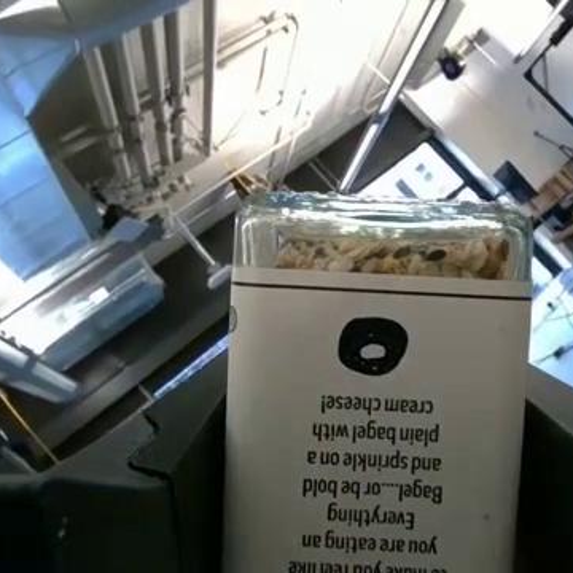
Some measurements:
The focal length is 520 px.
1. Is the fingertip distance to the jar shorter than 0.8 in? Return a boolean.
False
